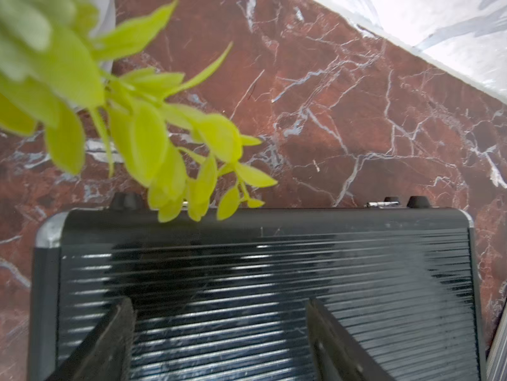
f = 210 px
Prompt: How much left-right adjustment before the fingers are lined up with the black case at pixel (218,282) in millimetres?
Response: left by 7mm

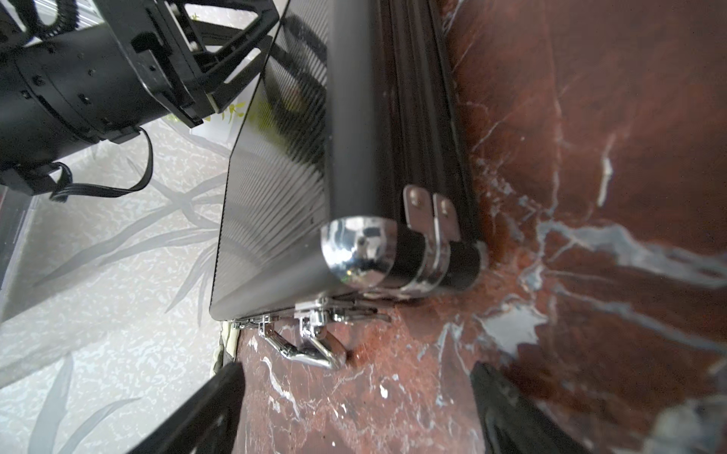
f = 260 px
Prompt: How much left-right adjustment before the fingers are lined up with the black case at pixel (349,218) in millimetres?
Response: left by 2mm

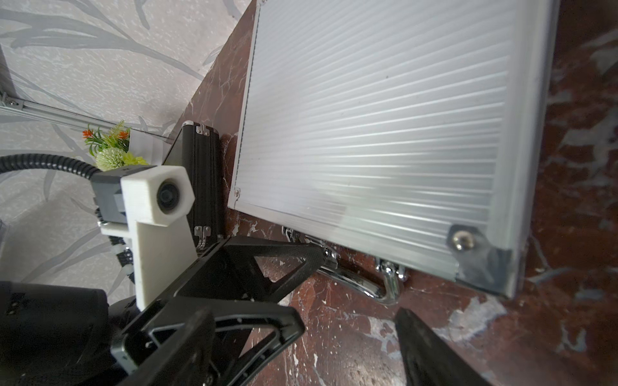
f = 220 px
Prompt: How much left-right adjustment before the fingers are lined up with the black case at pixel (194,153) in millimetres?
Response: left by 180mm

